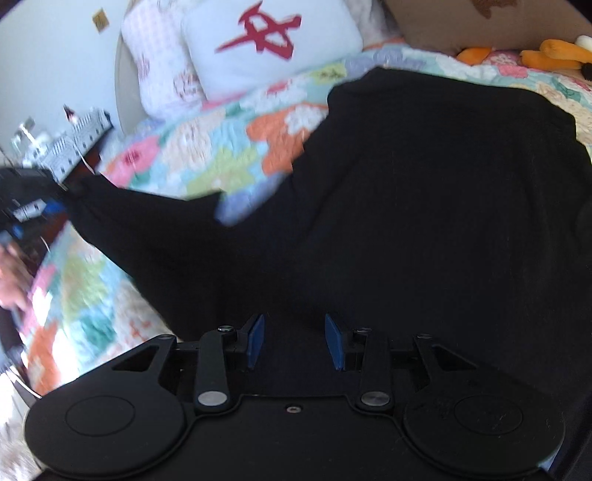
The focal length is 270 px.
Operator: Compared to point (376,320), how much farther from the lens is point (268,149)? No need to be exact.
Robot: 16 cm
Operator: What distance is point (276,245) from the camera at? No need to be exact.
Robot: 21 cm
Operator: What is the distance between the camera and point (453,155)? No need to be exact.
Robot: 20 cm
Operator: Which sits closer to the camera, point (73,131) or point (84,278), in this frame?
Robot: point (84,278)
